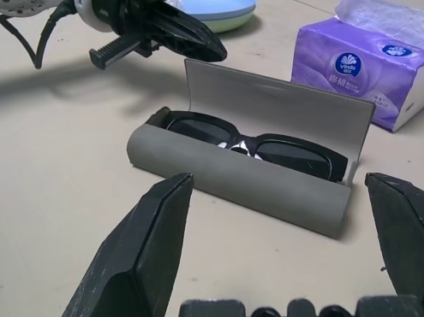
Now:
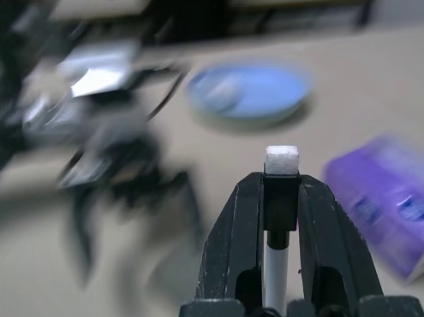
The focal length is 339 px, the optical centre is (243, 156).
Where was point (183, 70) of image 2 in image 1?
hidden
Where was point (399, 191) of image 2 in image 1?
[378, 39]
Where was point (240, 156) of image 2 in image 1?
hidden
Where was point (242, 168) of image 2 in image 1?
hidden
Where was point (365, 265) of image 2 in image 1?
on the gripper
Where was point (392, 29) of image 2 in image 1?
out of view
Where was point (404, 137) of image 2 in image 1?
hidden
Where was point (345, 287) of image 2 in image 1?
on the gripper
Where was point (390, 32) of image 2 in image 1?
out of view
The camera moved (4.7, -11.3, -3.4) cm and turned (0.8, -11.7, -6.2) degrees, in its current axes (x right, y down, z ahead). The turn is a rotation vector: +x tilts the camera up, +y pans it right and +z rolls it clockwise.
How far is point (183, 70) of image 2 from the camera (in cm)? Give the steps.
Match in image 1: hidden, so can't triangulate
Depth by eye: about 61.8 cm
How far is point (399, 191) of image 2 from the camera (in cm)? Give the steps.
Match in image 1: (378, 39)
Lens distortion: small
Without the rotation = (378, 39) rotated by (-0.8, 11.7, 6.2) degrees = (479, 52)
Disparity in y = 52 - 191 = -139 px
Pixels from centre = 52 - 156 = -104 px
Depth = (focal length * move down - pixels from centre * move ahead) / disparity = (339 * (-11.3) - (-104) * (-3.4)) / (-139) = (-3830.7 - 353.6) / (-139) = -4184.3 / (-139) = 30.1 cm
